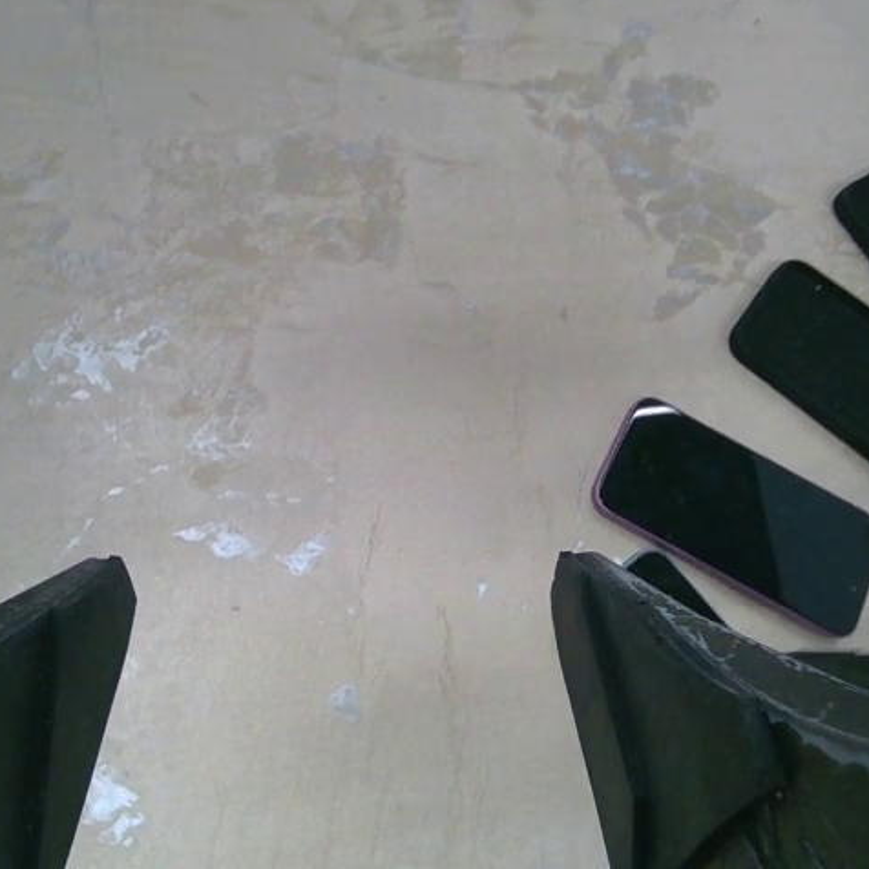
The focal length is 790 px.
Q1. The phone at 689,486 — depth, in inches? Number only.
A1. 15.8

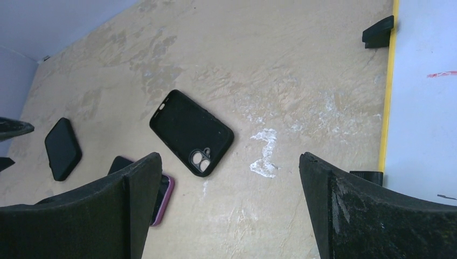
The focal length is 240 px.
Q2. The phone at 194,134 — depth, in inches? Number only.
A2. 13.1

